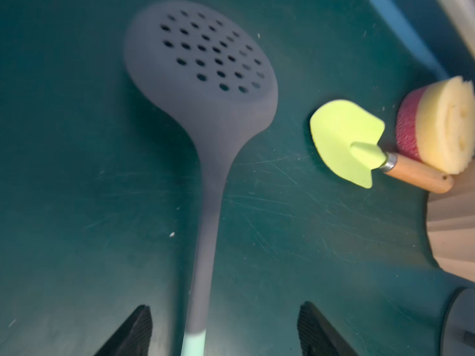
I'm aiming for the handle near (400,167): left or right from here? right
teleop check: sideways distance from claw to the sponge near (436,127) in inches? right 8.8
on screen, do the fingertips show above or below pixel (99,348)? above
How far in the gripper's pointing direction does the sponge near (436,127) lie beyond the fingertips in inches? 6.5
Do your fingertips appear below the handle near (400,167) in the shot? yes
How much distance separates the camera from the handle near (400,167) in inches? 9.0
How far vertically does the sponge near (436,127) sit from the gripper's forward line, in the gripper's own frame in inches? up 1.5
